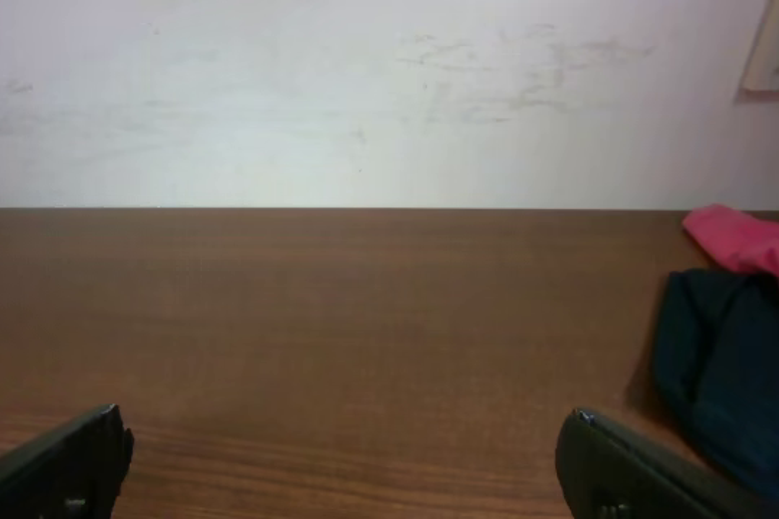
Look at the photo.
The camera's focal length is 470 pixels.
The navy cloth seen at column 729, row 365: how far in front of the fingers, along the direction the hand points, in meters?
0.174
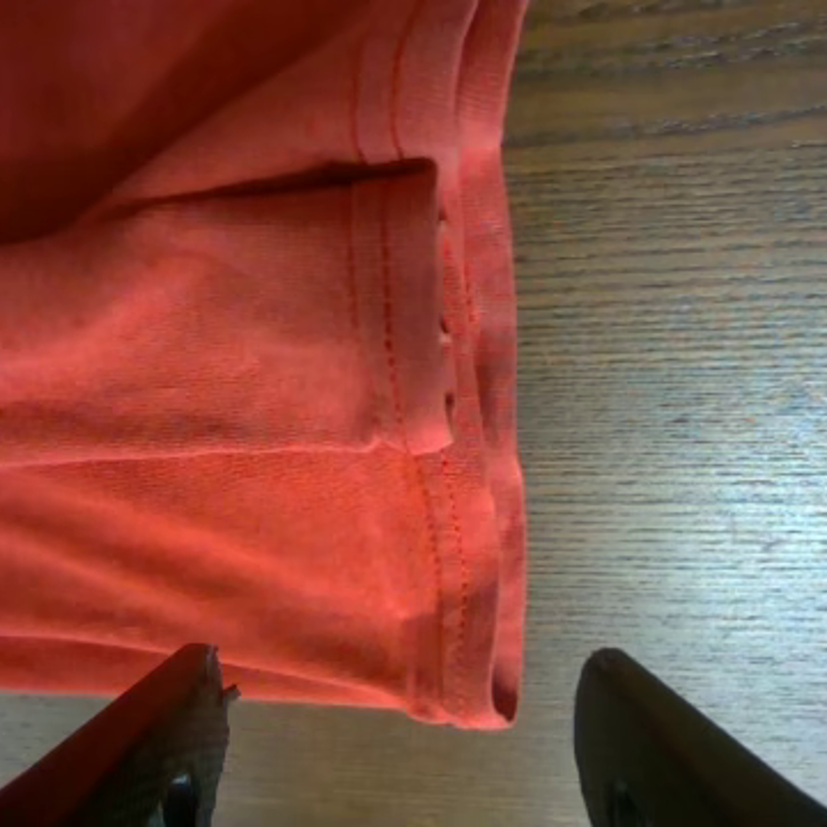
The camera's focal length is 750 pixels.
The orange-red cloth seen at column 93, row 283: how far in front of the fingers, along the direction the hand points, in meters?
0.055
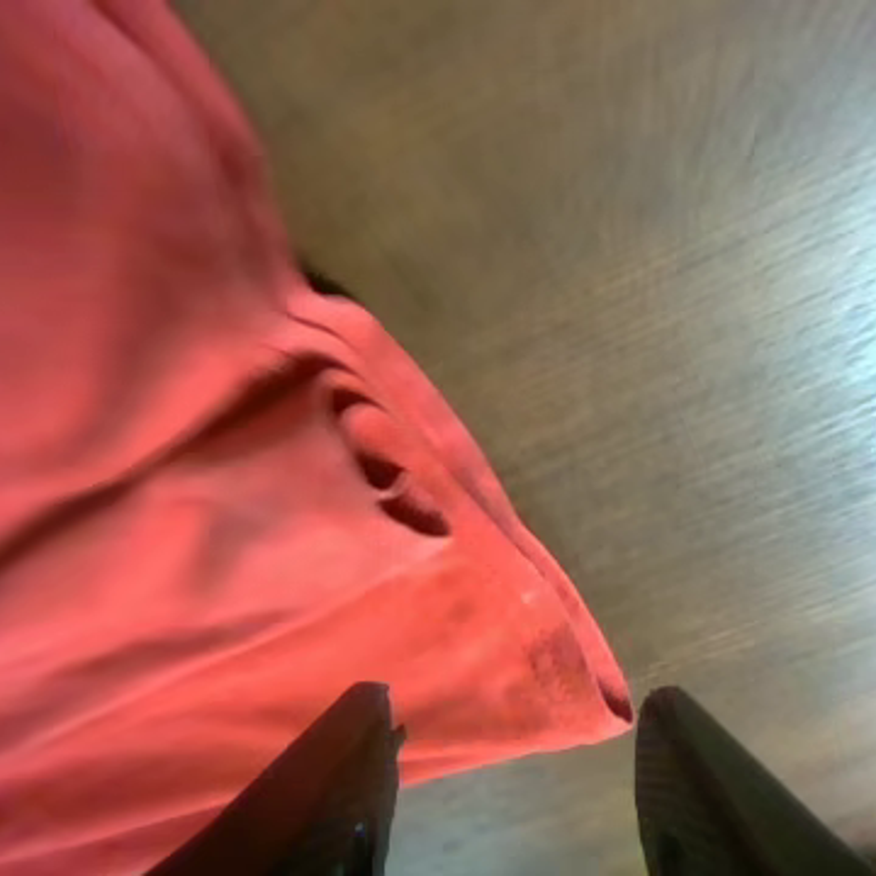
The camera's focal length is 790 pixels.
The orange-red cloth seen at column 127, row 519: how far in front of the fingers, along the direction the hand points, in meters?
0.088
